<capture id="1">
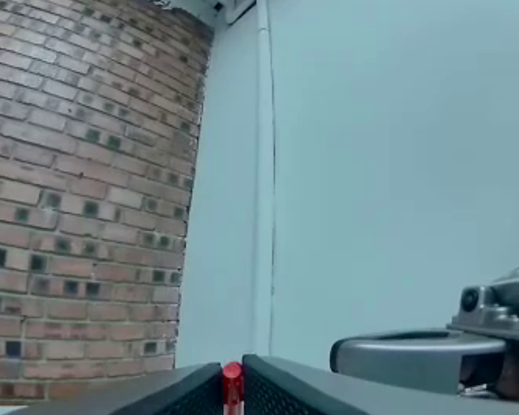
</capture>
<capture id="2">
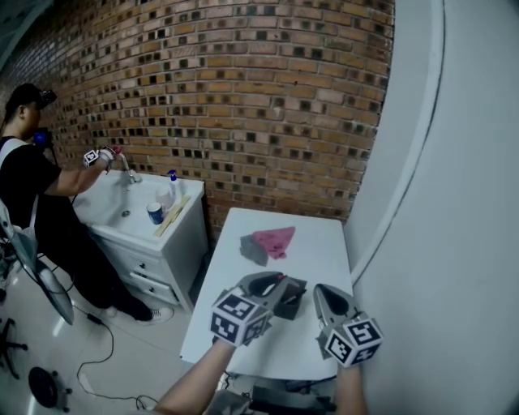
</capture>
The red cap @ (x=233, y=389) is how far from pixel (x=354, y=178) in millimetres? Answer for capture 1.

About 450 mm.

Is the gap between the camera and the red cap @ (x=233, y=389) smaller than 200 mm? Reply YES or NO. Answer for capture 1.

YES

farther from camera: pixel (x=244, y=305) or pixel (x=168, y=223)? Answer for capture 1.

Looks like pixel (x=168, y=223).

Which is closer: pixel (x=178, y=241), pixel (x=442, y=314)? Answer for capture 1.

Pixel (x=442, y=314) is nearer.

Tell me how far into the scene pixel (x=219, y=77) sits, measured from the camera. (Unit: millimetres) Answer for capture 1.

Approximately 987 mm.

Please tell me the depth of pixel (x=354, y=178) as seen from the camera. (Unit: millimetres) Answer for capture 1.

Approximately 467 mm.

